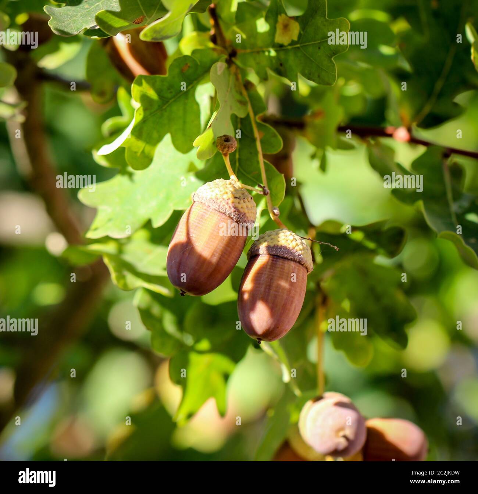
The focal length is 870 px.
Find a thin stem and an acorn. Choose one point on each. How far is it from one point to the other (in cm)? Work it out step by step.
Thin stem: at (261, 157), depth ≈ 23.2 cm
Acorn: at (210, 236), depth ≈ 21.6 cm
Gap in the image plane ≈ 2.5 cm
Depth gap = 23.2 − 21.6 = 1.6 cm
Total distance = √(gap in the image plane² + depth gap²) = √(2.5² + 1.6²) = 3.0 cm
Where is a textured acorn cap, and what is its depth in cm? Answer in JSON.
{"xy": [283, 247], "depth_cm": 22.2}
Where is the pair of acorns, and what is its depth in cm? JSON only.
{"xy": [223, 250], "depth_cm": 21.6}
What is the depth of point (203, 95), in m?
0.251
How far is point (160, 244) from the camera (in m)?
0.281
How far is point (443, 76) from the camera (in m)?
0.316
